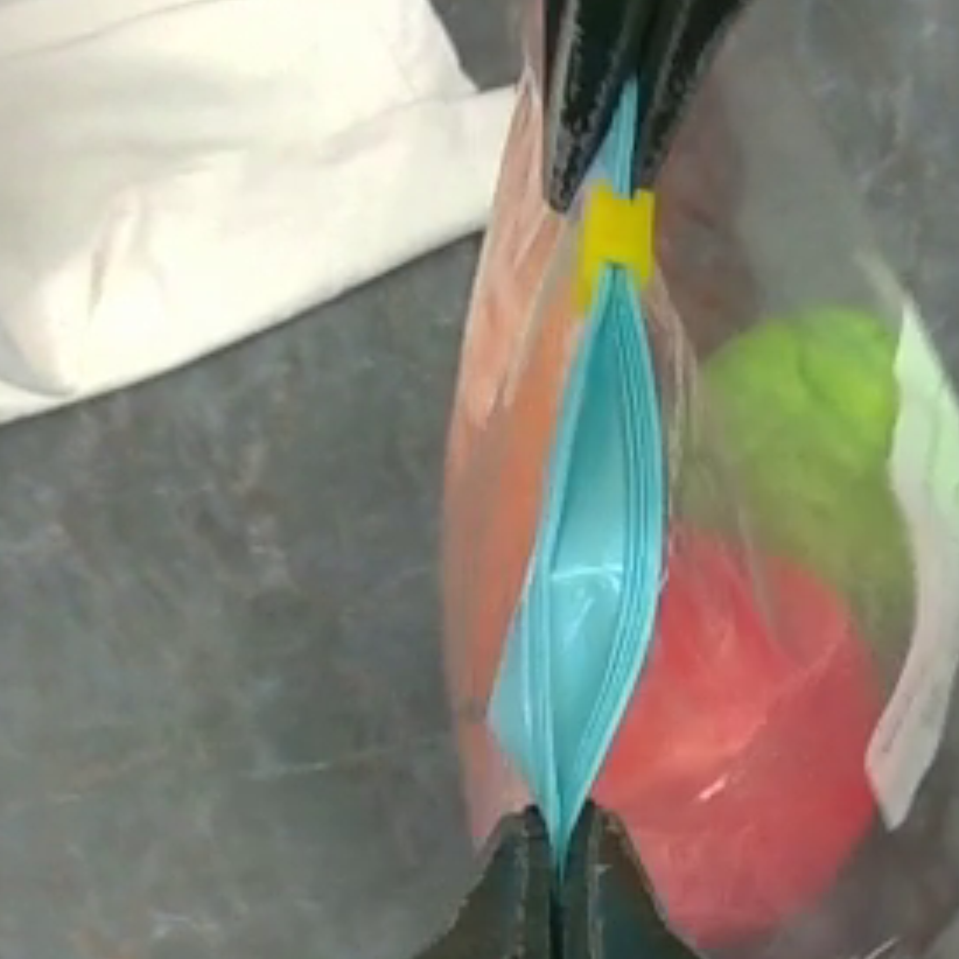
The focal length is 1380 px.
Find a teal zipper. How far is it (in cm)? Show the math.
Pixel: (589, 579)
Endpoints: (550, 465), (667, 487)
Size in the image = sqrt((667 - 550)**2 + (487 - 465)**2) = 119 px
Real size ~ 1.3 cm
Depth = focal length * real size / size in the image = 1380 * 1.3 / 119 = 15.1 cm
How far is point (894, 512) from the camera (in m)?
0.26
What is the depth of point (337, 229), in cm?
46.2
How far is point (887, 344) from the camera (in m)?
0.27
